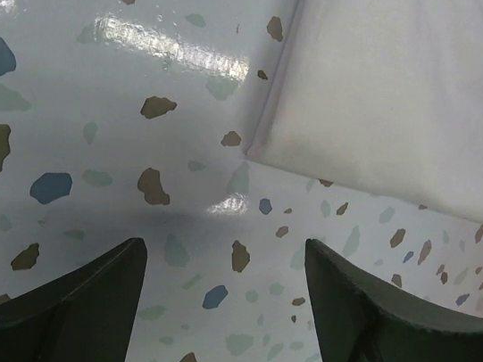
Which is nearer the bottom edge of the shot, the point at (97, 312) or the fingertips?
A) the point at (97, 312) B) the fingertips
A
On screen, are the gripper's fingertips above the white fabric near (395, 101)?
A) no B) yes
A
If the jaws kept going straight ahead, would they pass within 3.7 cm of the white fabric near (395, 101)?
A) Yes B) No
B
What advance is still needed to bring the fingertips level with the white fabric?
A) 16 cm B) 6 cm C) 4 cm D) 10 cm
B
